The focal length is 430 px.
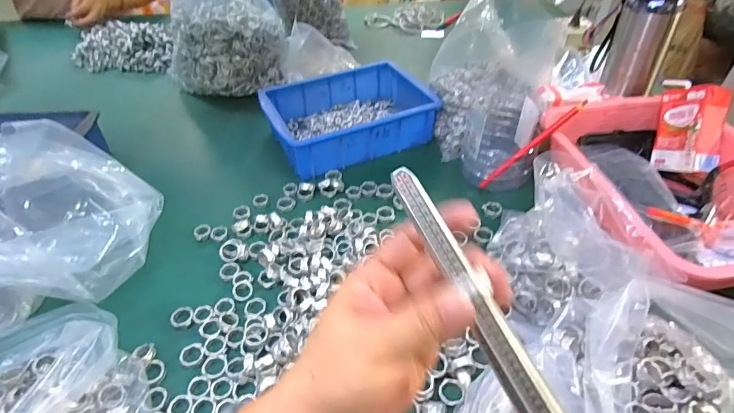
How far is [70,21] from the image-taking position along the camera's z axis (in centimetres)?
98.2

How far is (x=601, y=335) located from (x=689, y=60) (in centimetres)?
180.0

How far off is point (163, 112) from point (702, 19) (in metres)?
1.801

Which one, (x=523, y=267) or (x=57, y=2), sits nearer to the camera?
(x=523, y=267)

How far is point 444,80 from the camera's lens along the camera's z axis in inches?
25.29

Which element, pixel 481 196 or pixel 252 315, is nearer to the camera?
pixel 252 315

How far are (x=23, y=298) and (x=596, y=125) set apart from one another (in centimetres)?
73.9

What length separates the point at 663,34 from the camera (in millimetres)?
573

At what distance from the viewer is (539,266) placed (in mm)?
429

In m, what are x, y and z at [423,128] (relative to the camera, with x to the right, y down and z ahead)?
(0.087, -0.118, 0.648)

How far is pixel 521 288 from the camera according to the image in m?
0.431

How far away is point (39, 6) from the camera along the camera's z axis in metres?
1.077

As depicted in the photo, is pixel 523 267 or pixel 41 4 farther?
pixel 41 4

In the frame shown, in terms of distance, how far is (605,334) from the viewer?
0.307 m

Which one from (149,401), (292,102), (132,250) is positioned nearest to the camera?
(149,401)

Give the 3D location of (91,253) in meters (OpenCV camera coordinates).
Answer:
(-0.267, 0.046, 0.413)

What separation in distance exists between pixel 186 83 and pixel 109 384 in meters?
0.566

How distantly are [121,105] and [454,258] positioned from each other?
0.791 m

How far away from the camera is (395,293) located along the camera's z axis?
0.225m

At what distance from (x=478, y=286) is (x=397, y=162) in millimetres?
456

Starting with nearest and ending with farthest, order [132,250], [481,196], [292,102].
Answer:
[132,250] → [481,196] → [292,102]

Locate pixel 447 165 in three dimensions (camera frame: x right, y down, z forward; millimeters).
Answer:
(121, -62, 639)

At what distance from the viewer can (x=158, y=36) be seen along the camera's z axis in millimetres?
898
